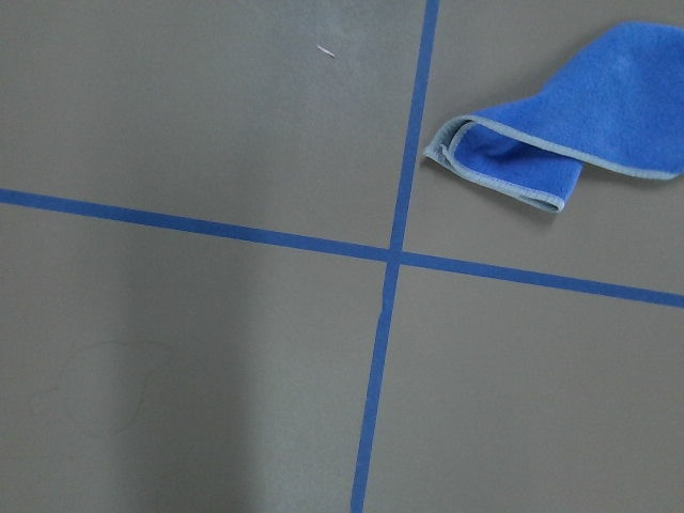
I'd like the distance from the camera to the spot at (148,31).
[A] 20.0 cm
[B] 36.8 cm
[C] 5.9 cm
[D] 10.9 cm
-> B
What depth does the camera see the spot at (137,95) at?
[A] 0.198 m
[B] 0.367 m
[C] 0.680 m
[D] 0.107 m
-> B
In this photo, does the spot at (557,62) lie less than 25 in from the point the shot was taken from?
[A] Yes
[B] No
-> A
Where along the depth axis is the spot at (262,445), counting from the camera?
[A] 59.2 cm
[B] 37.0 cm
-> B
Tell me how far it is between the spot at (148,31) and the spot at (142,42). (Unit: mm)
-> 9 mm.
